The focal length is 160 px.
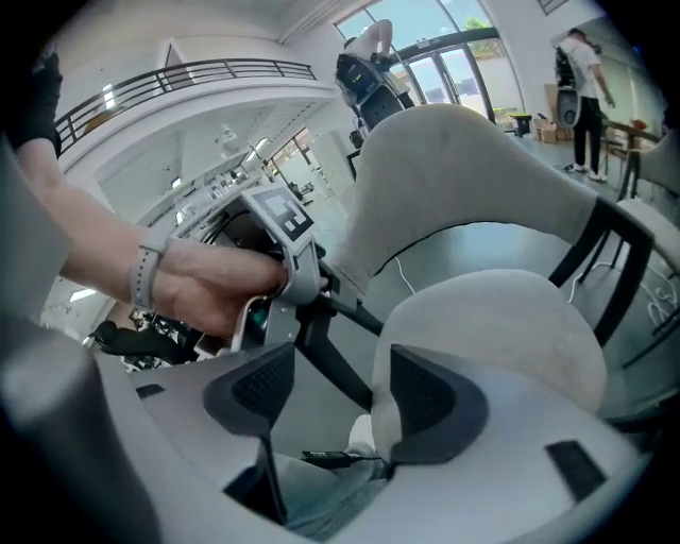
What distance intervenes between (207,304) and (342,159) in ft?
16.97

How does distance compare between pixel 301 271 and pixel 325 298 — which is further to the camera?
pixel 325 298

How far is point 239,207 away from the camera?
104mm

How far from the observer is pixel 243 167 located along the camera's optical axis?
1943 millimetres

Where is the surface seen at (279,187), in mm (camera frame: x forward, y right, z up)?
(140, -60, 77)

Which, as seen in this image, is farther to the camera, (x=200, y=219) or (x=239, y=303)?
(x=200, y=219)

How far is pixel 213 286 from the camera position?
8.9cm

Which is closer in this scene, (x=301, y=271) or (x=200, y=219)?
(x=301, y=271)

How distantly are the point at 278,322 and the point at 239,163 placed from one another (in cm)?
282.4

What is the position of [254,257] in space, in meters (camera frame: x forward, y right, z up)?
(0.107, -0.063, 0.007)

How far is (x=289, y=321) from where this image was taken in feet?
0.39

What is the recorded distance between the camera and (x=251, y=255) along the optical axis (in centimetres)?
10.6

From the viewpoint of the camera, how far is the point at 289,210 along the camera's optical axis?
0.14 m

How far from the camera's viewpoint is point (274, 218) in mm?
115

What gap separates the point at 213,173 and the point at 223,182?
0.19 m

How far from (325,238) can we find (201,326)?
6.605 ft

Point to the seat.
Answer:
(499,318)

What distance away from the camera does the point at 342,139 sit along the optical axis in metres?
4.10
